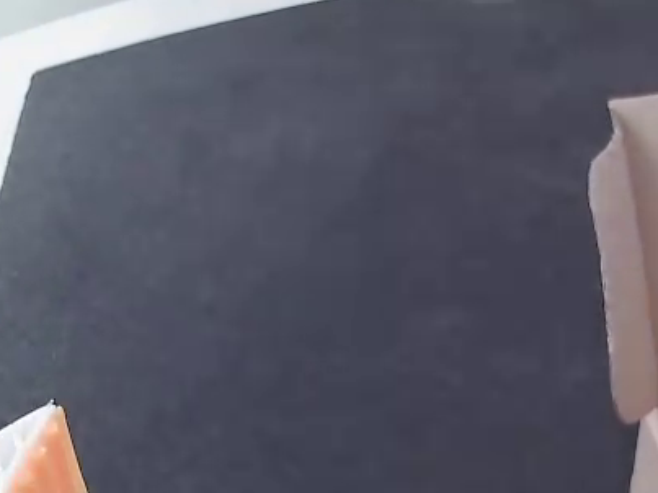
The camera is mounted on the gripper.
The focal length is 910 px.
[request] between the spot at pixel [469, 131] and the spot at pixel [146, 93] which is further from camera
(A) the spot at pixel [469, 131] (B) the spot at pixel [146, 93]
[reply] (B)
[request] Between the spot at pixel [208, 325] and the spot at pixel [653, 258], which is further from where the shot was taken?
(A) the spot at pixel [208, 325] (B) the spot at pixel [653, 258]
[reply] (A)
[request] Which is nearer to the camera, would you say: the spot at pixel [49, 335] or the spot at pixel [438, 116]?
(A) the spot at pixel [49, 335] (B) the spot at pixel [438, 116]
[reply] (A)
